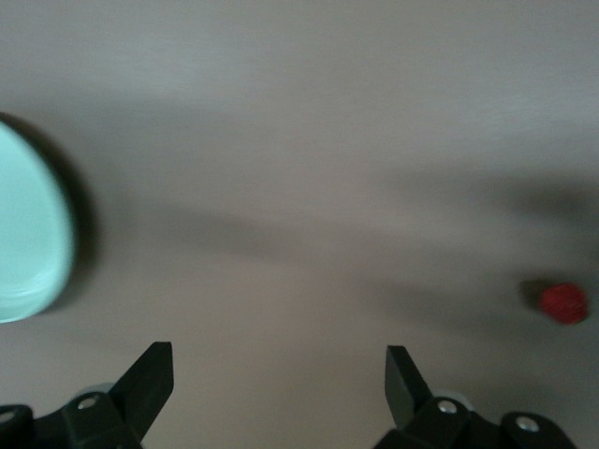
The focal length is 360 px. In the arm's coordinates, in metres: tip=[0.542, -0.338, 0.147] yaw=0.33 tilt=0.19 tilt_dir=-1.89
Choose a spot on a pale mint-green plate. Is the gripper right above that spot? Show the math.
Pale mint-green plate: at (36, 220)
Where the gripper would land: (310, 260)
Offset right in the picture: about -0.249 m
Offset up in the picture: about 0.036 m
Picture right, in the arm's axes = (cos(yaw), sin(yaw)) = (cos(0.33), sin(0.33)) = (0.946, 0.324)
Picture up, in the arm's axes = (-sin(yaw), cos(yaw)) = (-0.324, 0.946)
Move = offset right * picture right + offset up * picture up = -0.249 * (0.946, 0.324) + 0.036 * (-0.324, 0.946) = (-0.247, -0.047) m
Target = tip + move = (0.542, -0.338) + (-0.247, -0.047) = (0.295, -0.385) m
Distance to move = sqrt((-0.247)^2 + (-0.047)^2) = 0.251 m
Lined up (within 0.02 m)? 0.251 >= 0.02, so no
